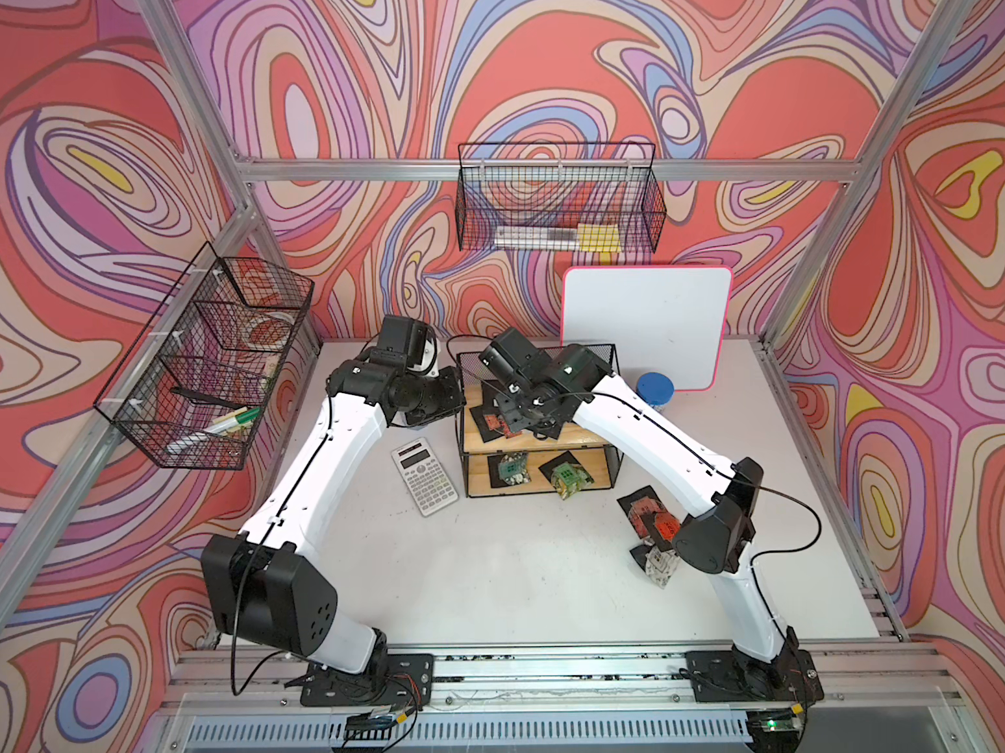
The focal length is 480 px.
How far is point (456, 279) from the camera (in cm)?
113.0
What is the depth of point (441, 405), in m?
0.706
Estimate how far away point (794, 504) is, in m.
0.469
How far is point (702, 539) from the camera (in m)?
0.519
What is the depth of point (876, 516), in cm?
89.8
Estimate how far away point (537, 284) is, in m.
1.145
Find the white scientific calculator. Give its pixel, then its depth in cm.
(422, 473), 97.1 cm
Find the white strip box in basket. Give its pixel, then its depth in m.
(508, 239), 0.836 m
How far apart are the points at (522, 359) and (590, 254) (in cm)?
57.3
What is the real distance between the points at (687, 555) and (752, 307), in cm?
85.0
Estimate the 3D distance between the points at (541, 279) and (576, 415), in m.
0.642
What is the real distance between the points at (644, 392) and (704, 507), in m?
0.380
